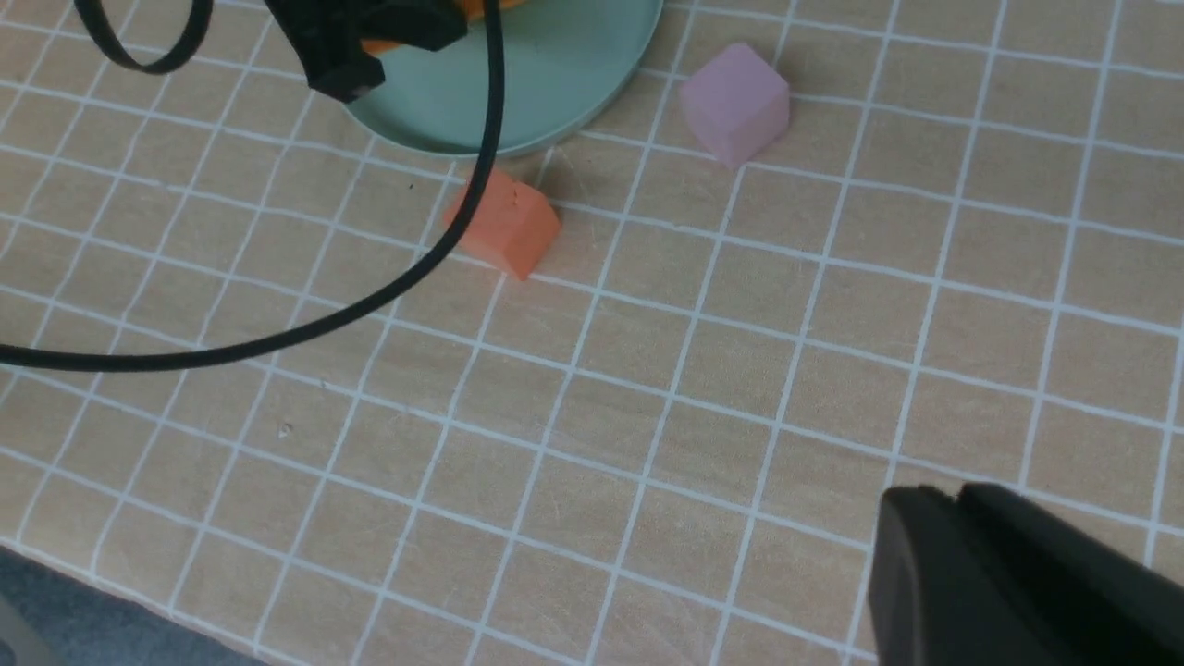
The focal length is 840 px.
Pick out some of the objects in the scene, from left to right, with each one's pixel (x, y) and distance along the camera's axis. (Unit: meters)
1. orange block: [513, 225], 0.373 m
2. teal plate: [567, 60], 0.433 m
3. purple block: [736, 104], 0.370 m

